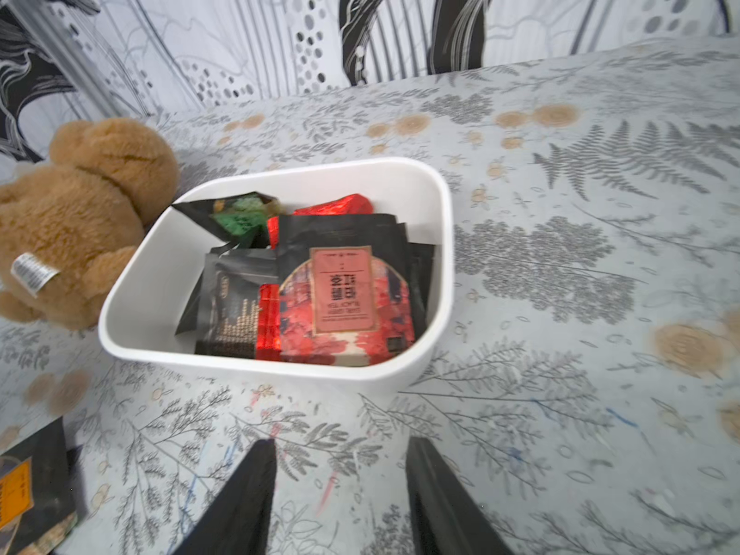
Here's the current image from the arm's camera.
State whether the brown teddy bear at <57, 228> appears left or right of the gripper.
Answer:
Left.
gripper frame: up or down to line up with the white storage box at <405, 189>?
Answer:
Up.
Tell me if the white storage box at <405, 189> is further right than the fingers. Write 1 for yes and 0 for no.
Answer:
1
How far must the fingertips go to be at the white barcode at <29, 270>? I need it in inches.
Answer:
11.5 in.
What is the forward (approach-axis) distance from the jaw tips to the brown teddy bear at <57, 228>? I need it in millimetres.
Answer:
175 mm.
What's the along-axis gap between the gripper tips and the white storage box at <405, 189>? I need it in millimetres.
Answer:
184 mm.
